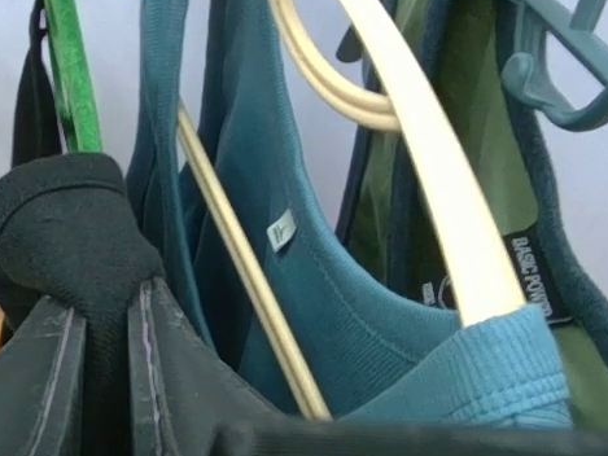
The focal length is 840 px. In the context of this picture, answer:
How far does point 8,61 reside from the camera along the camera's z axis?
61.6cm

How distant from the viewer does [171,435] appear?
0.080 meters

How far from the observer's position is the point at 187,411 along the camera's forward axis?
0.088 m

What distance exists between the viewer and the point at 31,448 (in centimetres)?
7.5

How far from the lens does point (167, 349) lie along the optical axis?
107mm

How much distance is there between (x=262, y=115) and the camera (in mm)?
319

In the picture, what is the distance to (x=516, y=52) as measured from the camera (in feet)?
0.925

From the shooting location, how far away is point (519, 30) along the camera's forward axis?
278 mm

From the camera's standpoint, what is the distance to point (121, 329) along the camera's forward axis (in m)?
0.125

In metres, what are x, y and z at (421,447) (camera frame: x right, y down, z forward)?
(0.005, 0.009, 0.036)
